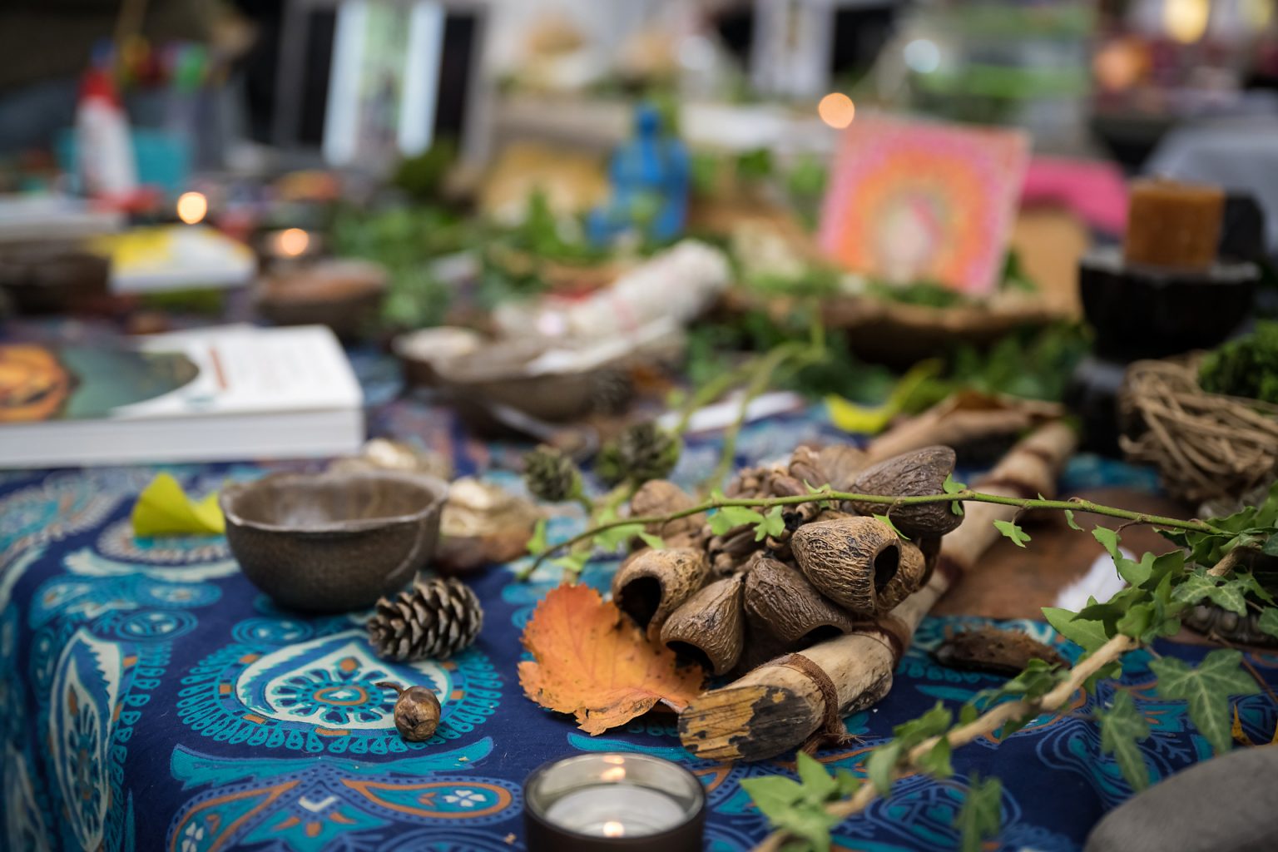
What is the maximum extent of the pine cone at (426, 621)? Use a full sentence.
The estimate for the length of the pine cone at (426, 621) is 54 millimetres.
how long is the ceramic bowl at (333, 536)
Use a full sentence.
The longest side of the ceramic bowl at (333, 536) is approximately 101 millimetres.
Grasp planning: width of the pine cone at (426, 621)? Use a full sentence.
For the pine cone at (426, 621), the width is 36 millimetres.
